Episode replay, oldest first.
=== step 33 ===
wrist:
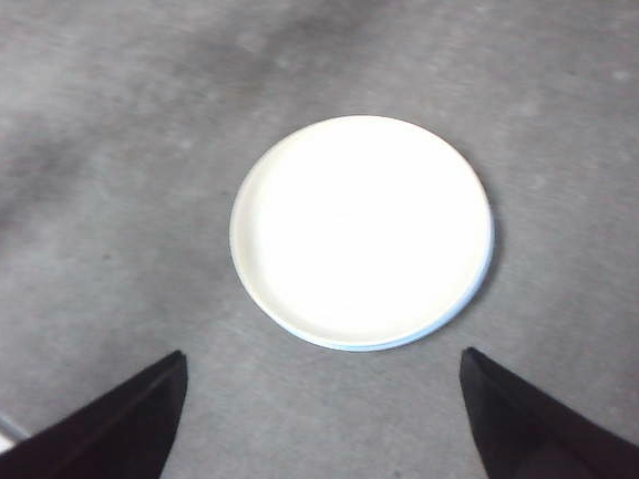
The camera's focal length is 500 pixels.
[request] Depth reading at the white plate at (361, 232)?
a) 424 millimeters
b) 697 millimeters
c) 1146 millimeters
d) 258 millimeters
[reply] a)
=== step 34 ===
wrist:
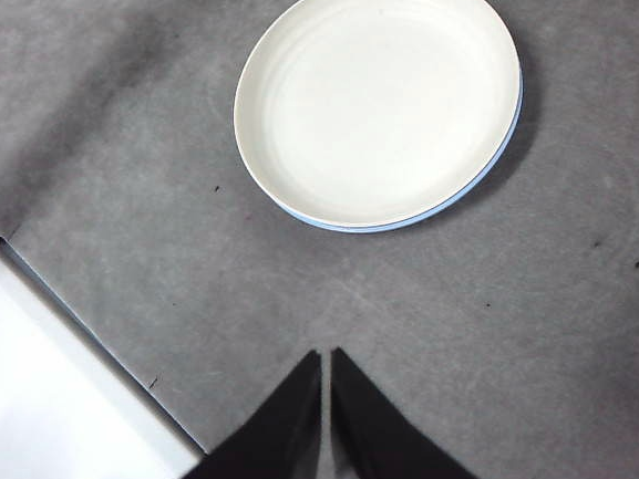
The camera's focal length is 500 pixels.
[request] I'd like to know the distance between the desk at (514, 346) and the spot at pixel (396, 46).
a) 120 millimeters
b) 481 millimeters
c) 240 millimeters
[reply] c)
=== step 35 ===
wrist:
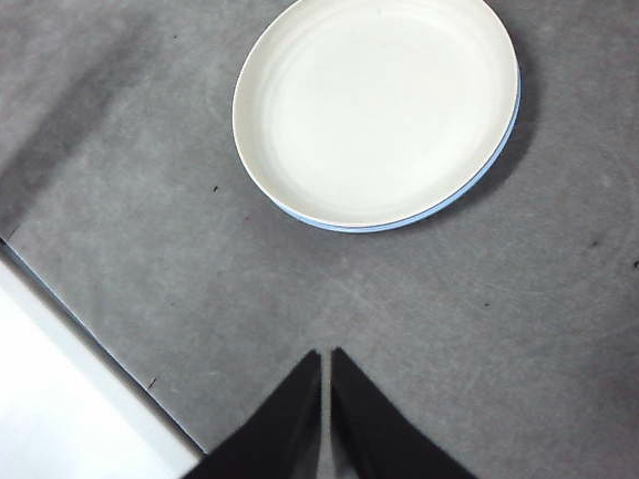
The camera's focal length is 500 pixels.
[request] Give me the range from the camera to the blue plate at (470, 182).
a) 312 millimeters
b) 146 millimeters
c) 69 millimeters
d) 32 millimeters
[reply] a)
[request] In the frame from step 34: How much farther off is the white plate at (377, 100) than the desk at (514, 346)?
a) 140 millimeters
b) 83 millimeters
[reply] b)
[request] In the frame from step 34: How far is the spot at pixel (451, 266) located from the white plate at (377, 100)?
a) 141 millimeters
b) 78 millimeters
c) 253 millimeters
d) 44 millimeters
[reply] a)
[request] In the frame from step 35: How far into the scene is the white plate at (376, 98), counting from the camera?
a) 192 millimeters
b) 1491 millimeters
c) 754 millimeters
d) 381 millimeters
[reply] d)
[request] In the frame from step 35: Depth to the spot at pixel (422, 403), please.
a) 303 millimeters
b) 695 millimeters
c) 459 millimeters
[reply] a)
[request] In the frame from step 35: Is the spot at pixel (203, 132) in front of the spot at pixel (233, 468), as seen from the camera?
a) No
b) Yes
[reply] a)
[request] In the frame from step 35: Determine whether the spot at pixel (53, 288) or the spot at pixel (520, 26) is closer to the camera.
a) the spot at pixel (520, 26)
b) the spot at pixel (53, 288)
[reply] a)
